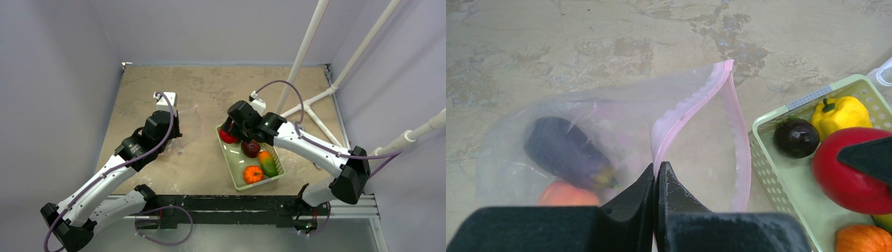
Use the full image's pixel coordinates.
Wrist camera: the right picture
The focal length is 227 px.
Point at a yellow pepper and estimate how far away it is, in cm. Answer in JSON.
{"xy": [840, 113], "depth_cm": 33.8}
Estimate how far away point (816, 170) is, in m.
0.21
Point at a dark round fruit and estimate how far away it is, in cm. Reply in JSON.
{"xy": [796, 137], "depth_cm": 33.5}
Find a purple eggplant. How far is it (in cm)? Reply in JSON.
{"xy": [564, 152], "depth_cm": 29.4}
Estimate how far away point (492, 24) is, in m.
0.42
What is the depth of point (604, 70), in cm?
40.8
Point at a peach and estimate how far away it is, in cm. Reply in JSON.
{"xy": [564, 195], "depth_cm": 27.5}
